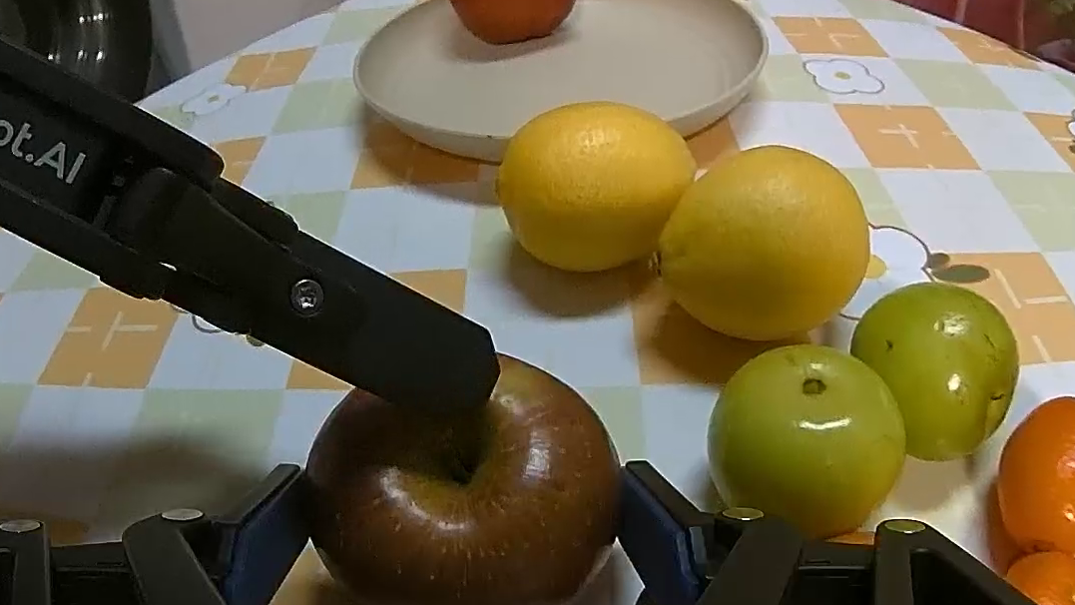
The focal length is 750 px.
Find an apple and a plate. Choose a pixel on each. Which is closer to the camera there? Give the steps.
Apple: at (483, 520), depth ≈ 11.6 cm
Plate: at (672, 47), depth ≈ 35.1 cm
Compare the depths: 11.6 < 35.1
Closer to the camera: apple
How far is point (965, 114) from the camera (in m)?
0.29
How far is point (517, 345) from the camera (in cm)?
23.3
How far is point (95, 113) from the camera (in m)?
0.07
